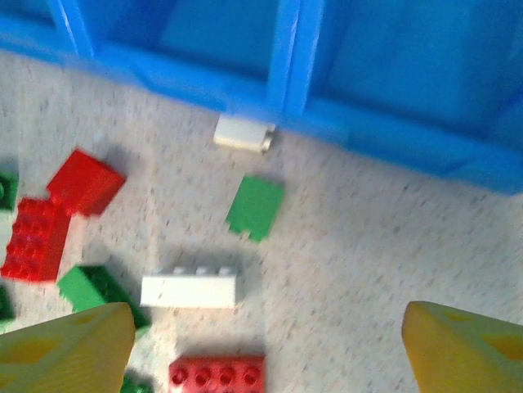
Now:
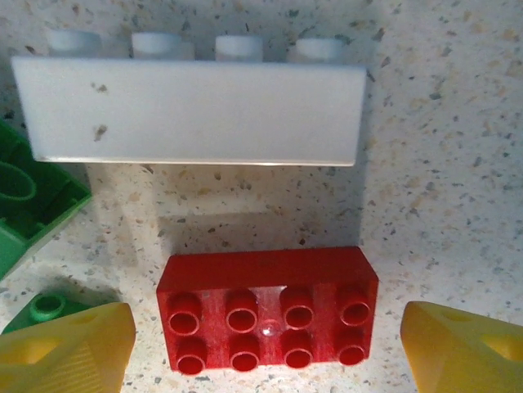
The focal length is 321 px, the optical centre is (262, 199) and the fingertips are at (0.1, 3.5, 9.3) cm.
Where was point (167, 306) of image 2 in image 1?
[171, 373]
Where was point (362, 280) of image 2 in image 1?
[255, 363]
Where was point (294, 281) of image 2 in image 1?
[226, 364]
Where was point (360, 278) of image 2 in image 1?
[255, 363]
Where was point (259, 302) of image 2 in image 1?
[210, 373]
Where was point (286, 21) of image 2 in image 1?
[227, 260]
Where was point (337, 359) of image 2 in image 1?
out of view
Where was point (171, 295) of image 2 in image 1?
[174, 369]
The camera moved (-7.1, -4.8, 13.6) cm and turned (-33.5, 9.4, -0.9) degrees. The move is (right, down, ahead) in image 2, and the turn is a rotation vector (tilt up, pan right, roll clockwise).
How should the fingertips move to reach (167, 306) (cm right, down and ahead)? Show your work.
Match in image 1: (171, 373)
Lens distortion: small
With the camera's turn undone = (171, 373) rotated by (33.5, -9.4, 0.9) degrees = (124, 172)
Disparity in y = 172 − 306 = -134 px
Pixels from centre = 172 − 199 = -27 px
Depth = (focal length × move down − pixels from centre × move ahead) ÷ disparity = (321 × (-4.8) − (-27) × 13.6) ÷ (-134) = (-1540.8 − (-367.2)) ÷ (-134) = -1173.6 ÷ (-134) = 8.8 cm
Right of the camera = (x − centre x) × depth ÷ focal length = (167 − 262) × 8.8 ÷ 321 = -2.6 cm
Down from the camera = (y − centre y) × depth ÷ focal length = (306 − 199) × 8.8 ÷ 321 = 2.9 cm
From the fingertips = (right, down, depth) − fingertips = (-2.6, 2.9, 8.8) − (0.1, 3.5, 9.3) = (-2.7, -0.6, -0.5) cm
If I closed now, would that point be between the fingertips? maybe
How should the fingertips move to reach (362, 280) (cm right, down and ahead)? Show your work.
Match in image 1: (255, 363)
Lens distortion: small
With the camera's turn undone = (255, 363) rotated by (33.5, -9.4, 0.9) degrees = (203, 163)
Disparity in x = 203 − 362 = -159 px
Pixels from centre = 203 − 262 = -59 px
Depth = (focal length × move right − pixels from centre × move ahead) ÷ disparity = (321 × (-7.1) − (-59) × 13.6) ÷ (-159) = (-2279.1 − (-802.4)) ÷ (-159) = -1476.7 ÷ (-159) = 9.3 cm
Right of the camera = (x − centre x) × depth ÷ focal length = (362 − 262) × 9.3 ÷ 321 = 2.9 cm
Down from the camera = (y − centre y) × depth ÷ focal length = (280 − 199) × 9.3 ÷ 321 = 2.3 cm
From the fingertips = (right, down, depth) − fingertips = (2.9, 2.3, 9.3) − (0.1, 3.5, 9.3) = (2.8, -1.2, 0.0) cm
If I closed now, would that point be between the fingertips? maybe
